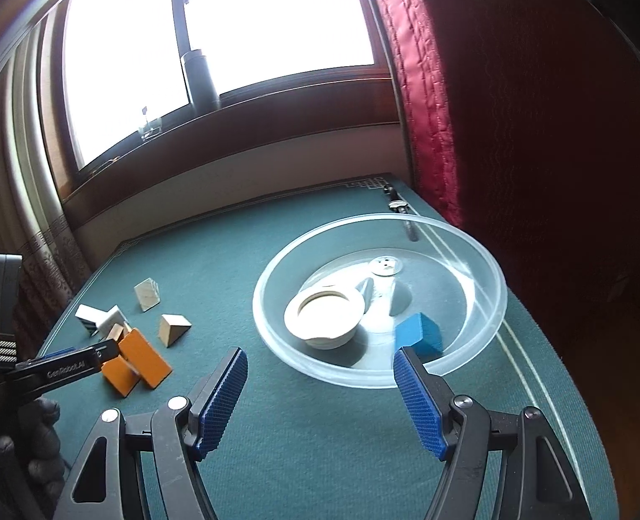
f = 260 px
What's the range from the camera to pixel (480, 379)? Reply in plain English.
Answer: Somewhere near 5.8 in.
What's the range from the camera to pixel (187, 433)? Reply in plain English.
Answer: Somewhere near 2.3 in.
What's the range from the camera to pixel (367, 321)? Reply in plain English.
Answer: Somewhere near 8.7 in.
What's the range from the camera to pixel (265, 250)? Reply in plain English.
Answer: Somewhere near 14.5 in.
What's the range from the camera to pixel (236, 109)? Reply in plain English.
Answer: Somewhere near 18.7 in.
What's the range from the camera to pixel (339, 272)? Reply in plain English.
Answer: Somewhere near 11.3 in.
Tell me the distance between pixel (367, 321) and pixel (236, 109). Reply in plain English.
Answer: Somewhere around 20.3 in.
How long would a straight line from pixel (265, 250) to pixel (480, 379) be? Reply in plain English.
Answer: Somewhere around 12.3 in.
